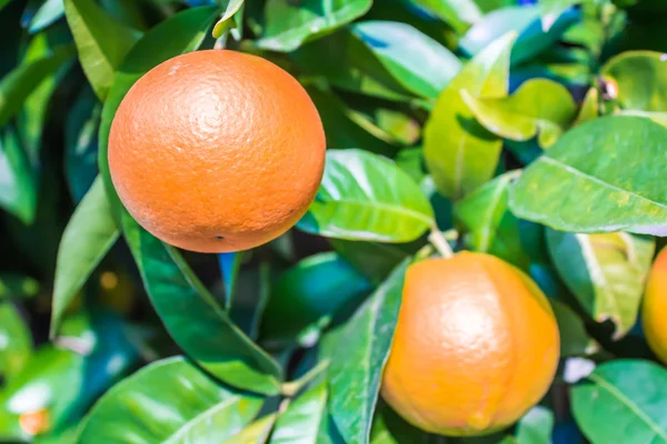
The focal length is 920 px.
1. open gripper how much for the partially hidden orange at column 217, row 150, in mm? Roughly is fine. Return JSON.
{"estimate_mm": 77}
